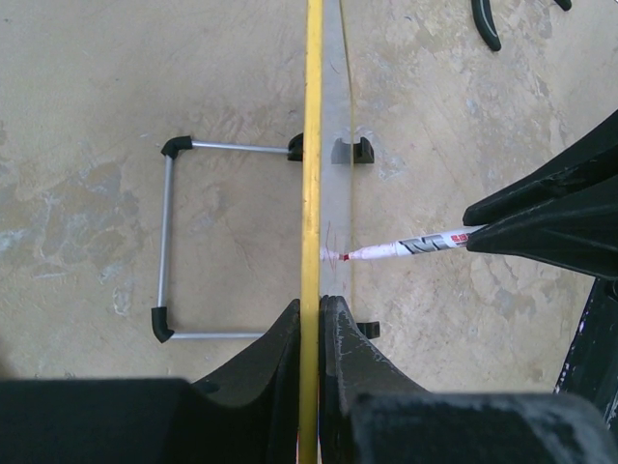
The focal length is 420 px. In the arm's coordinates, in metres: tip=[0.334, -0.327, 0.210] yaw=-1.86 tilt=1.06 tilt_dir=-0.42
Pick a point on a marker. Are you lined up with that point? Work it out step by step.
Marker: pixel (453, 239)
Where the gripper would land, going straight down: (275, 312)
Offset right in the picture ~ 0.085 m
Offset up in the picture ~ 0.039 m
Picture right, in the arm's axes = (cos(yaw), sin(yaw)) = (cos(-1.86), sin(-1.86)) = (-0.285, -0.958)
Picture up, in the arm's axes = (-sin(yaw), cos(yaw)) = (0.958, -0.285)
Move = offset right * picture right + offset up * picture up = 0.085 * (-0.285, -0.958) + 0.039 * (0.958, -0.285) = (0.013, -0.093) m
New position = tip + move = (0.334, -0.327) + (0.013, -0.093) = (0.347, -0.420) m
Distance to move = sqrt(0.013**2 + (-0.093)**2) = 0.094 m
Lined up (within 0.02 m)? 0.094 >= 0.02, so no
